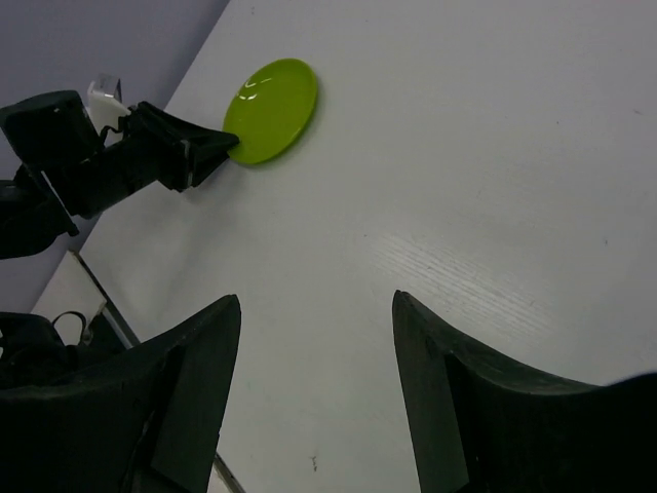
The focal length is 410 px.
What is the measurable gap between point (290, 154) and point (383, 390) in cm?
29.4

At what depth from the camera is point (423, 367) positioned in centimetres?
10.2

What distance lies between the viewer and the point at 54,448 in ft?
0.175

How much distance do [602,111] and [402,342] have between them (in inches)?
11.76

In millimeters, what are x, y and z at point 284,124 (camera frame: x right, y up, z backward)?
(-57, 156, -506)

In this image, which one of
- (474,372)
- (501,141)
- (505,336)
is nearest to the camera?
(474,372)

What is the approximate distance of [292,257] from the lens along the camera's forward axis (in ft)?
1.446

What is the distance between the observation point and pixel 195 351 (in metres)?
0.098

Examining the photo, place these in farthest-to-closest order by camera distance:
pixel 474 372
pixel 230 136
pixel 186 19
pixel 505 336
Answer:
pixel 186 19 → pixel 230 136 → pixel 505 336 → pixel 474 372

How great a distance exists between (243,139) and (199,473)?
489mm

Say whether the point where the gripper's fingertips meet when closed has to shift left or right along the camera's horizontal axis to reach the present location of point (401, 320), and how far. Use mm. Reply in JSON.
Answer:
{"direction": "right", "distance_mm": 29}

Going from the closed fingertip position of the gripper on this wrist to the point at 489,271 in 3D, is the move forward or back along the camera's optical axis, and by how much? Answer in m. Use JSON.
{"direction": "forward", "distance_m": 0.175}

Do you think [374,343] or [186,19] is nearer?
[374,343]

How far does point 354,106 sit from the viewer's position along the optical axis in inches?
18.13

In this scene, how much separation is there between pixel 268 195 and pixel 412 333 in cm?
39.6

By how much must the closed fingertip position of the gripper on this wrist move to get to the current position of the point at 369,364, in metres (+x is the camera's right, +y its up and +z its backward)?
(0.039, -0.081, -0.205)

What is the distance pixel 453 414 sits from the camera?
0.257 ft

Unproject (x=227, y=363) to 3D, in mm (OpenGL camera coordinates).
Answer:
(-33, -36, -128)

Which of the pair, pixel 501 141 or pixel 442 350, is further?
pixel 501 141

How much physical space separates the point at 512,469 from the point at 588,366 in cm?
26.2

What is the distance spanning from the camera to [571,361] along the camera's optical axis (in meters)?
0.276

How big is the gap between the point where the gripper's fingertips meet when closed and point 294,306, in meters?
0.274

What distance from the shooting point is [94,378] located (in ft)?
0.244

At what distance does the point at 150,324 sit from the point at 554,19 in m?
0.565

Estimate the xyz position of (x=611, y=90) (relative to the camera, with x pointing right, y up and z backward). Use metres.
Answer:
(0.221, 0.125, -0.316)

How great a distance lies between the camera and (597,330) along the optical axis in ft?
0.898

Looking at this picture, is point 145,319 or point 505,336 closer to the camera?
point 505,336
